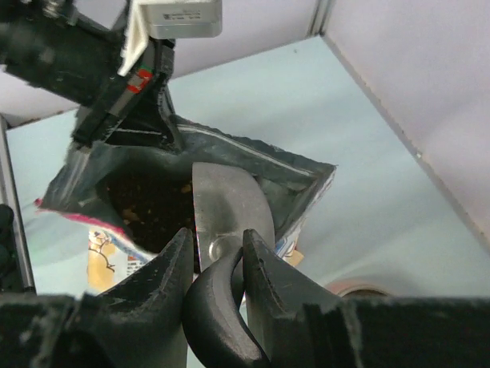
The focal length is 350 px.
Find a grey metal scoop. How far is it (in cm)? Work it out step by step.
Pixel: (229, 198)
Endpoints: (195, 217), (270, 209)
Size in the image = sqrt((270 - 195)**2 + (217 - 209)**2) = 75 px
Actual size ~ 3.9 cm
Depth = focal length * actual size / size in the image = 350 * 3.9 / 75 = 18.2 cm
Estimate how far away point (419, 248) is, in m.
0.57
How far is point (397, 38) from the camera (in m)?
0.62
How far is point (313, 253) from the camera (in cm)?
56.8
